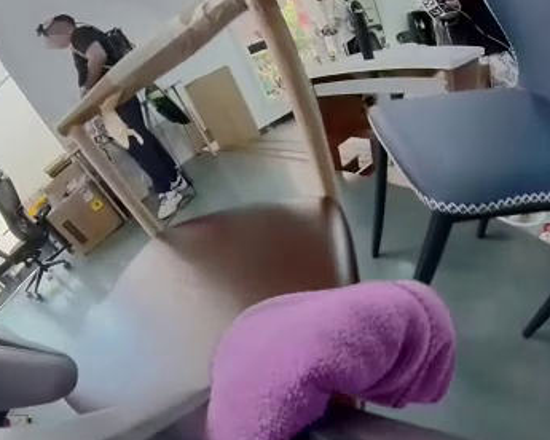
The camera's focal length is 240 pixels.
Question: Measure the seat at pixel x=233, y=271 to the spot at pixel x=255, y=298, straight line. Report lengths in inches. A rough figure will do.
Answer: about 2 in

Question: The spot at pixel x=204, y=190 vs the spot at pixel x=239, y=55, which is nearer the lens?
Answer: the spot at pixel x=204, y=190

